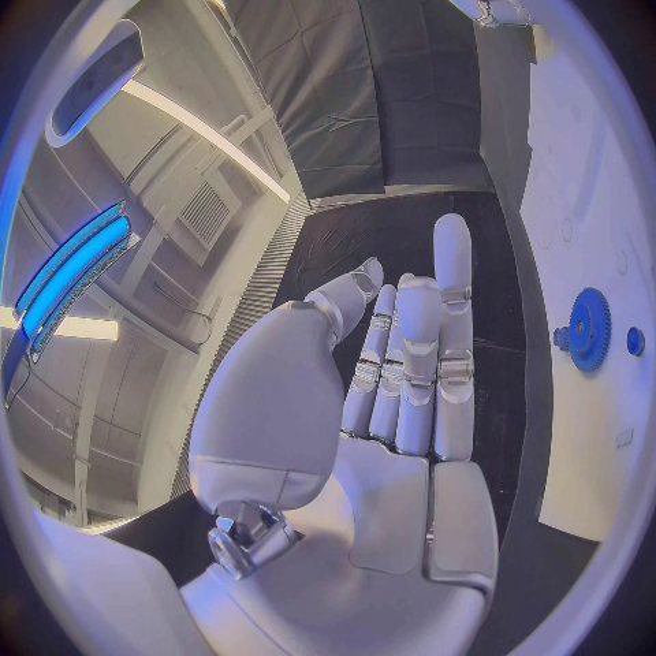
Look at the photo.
The distance from the camera to point column 194, row 325 is 1275 mm.
Along the camera's viewing axis, point column 179, row 403 is 986 mm out.
In camera coordinates, point column 290, row 295 has a depth of 1012 mm.
Of point column 325, row 129 and point column 172, row 340, the shallower in depth is point column 325, row 129.
